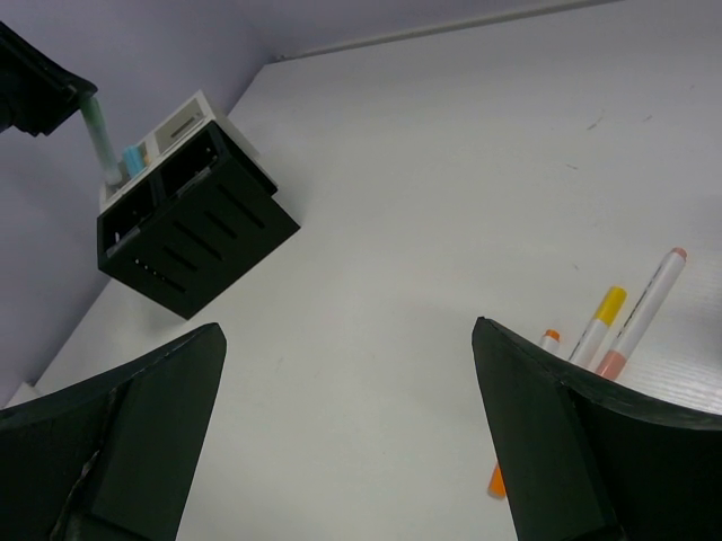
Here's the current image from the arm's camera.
1. I'm checking: the yellow-ended pen at (599, 322) further than 7 inches from the camera?
yes
2. I'm checking: the point at (442, 290) further than 39 inches from the camera?
no
3. I'm checking: the blue marker at (132, 160) further than 9.1 inches from the camera?
yes
4. I'm checking: the point at (652, 520) further than 4 inches from the camera?
no
5. I'm checking: the point at (395, 56) further than 11 inches from the camera?
yes
6. I'm checking: the point at (610, 310) further than 9 inches from the camera?
yes
7. Judging from the image, how far is the yellow-ended pen at (599, 322) from the blue marker at (132, 160)?
about 22.3 inches
8. For this image, determine the depth of the point at (407, 356).
about 15.0 inches
